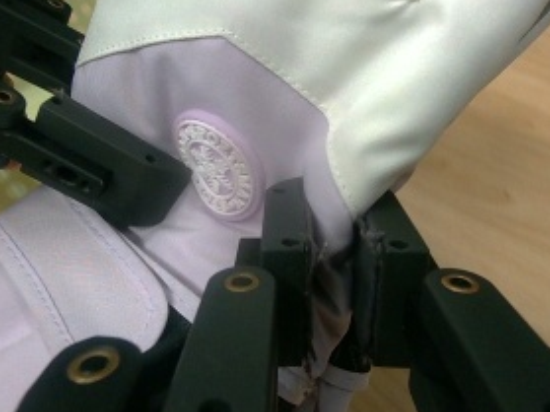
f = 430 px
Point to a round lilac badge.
x=215, y=168
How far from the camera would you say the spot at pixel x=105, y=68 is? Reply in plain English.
Around 100 mm.
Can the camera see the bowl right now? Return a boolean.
False
